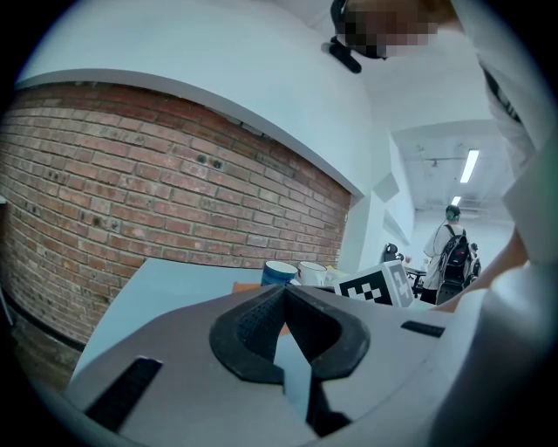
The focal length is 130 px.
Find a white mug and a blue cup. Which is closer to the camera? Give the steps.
White mug: at (310, 273), depth ≈ 30.1 cm
Blue cup: at (277, 272), depth ≈ 24.7 cm
Compare the depths: 24.7 < 30.1
Closer: blue cup
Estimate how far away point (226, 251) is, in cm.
56.4
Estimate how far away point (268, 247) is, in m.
0.682
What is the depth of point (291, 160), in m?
0.713
